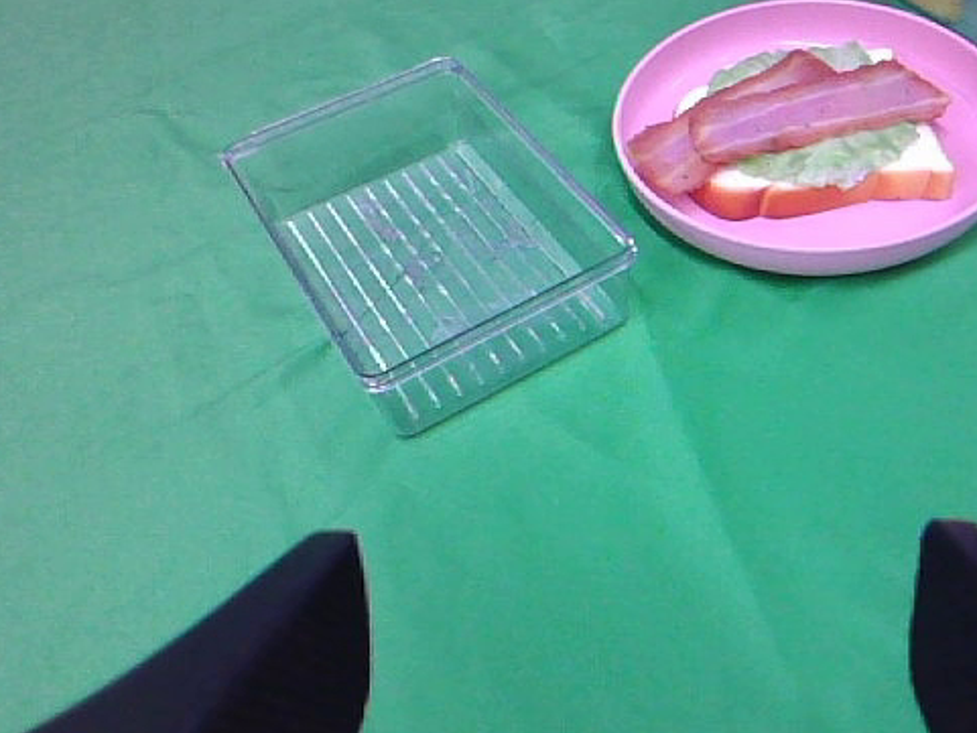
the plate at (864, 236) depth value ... 19.7 inches
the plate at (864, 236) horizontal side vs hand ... right
